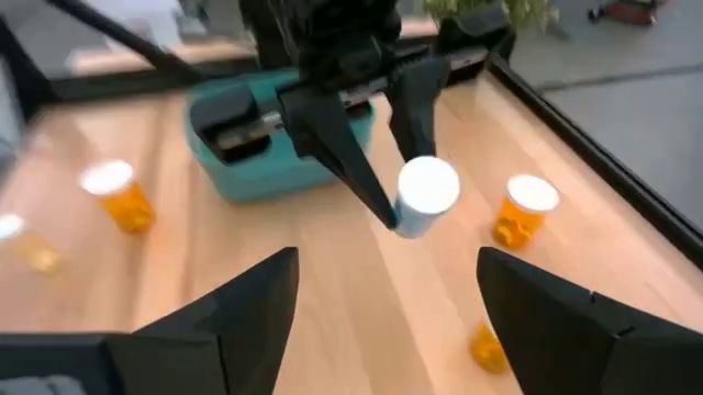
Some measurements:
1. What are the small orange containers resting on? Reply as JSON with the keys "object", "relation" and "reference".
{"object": "orange containers", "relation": "on", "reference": "light wooden surface"}
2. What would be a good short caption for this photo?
A robotic gripper lifts a small capped container above a wooden tabletop.
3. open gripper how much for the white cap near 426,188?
2.6 centimetres
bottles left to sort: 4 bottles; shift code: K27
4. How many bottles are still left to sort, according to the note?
4 bottles
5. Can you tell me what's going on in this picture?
A black robotic gripper is holding a small white-topped container above a light wooden surface. Several orange bottles, some with visible white caps, are spread around the surface, and a teal bin sits toward the back. The dark fingers of another gripper show at the bottom of the view.
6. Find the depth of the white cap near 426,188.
15.5 centimetres
